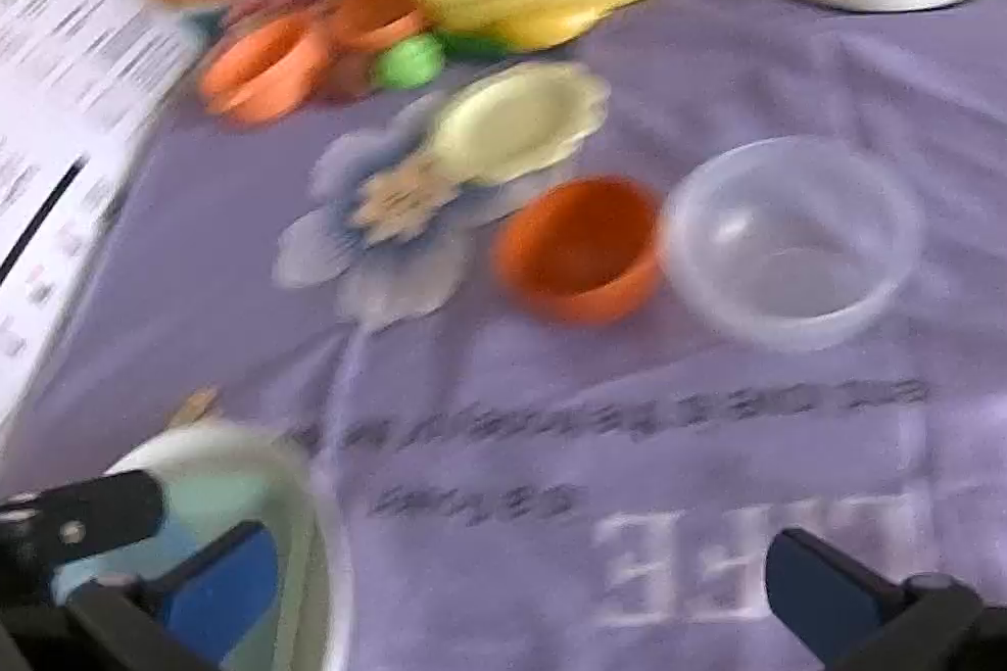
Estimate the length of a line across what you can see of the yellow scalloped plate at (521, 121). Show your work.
True size ≈ 10.1 cm
Edge pixels: (434, 154), (607, 88)
Size in pixels = √((607 - 434)² + (154 - 88)²) = 185 px
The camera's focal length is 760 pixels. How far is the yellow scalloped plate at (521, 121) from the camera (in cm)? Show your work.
Depth = focal length · true size / size in pixels = 760 · 10.1 / 185 = 41.5 cm
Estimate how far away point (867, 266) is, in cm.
28.4
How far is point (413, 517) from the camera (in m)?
0.29
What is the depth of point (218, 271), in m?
0.43
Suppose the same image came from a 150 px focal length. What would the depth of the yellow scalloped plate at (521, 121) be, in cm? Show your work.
Depth = focal length · true size / size in pixels = 150 · 10.1 / 185 = 8.2 cm
